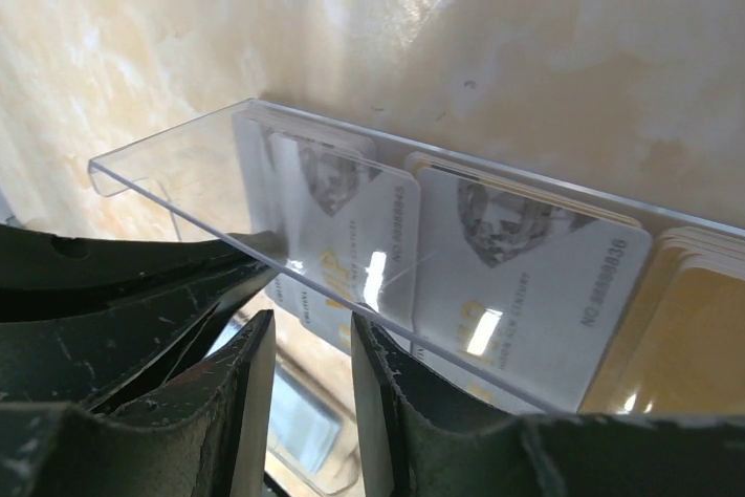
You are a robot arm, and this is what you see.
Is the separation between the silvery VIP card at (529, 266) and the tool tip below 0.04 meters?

nope

